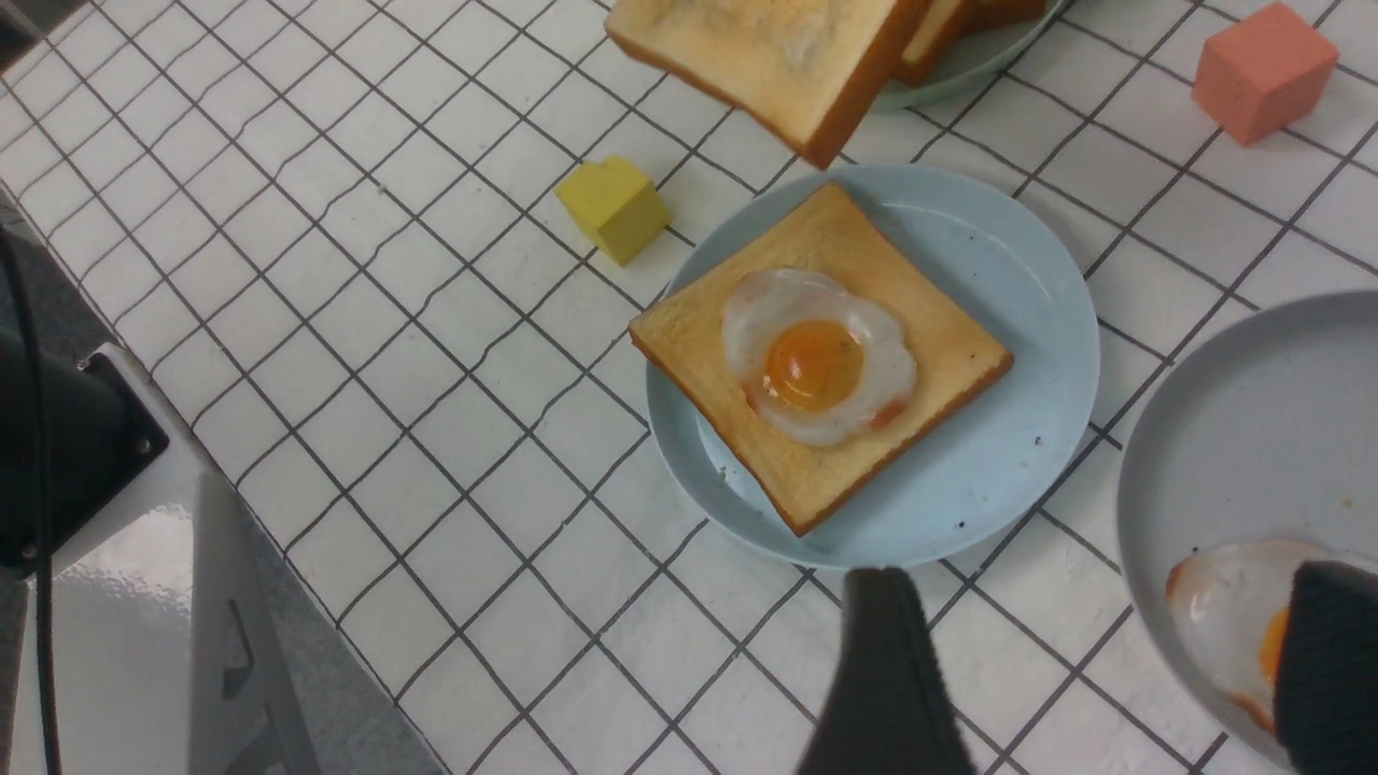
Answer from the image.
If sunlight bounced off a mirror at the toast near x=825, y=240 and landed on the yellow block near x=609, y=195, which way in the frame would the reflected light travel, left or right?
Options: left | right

left

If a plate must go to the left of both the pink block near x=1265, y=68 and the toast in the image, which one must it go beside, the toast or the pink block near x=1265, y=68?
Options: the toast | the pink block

the toast

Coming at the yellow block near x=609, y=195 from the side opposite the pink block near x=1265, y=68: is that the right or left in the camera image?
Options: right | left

left

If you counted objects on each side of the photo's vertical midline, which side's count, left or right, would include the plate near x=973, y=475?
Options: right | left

right

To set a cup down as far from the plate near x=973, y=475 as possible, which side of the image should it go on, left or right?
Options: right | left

left

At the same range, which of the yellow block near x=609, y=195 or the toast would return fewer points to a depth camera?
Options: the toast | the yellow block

the yellow block

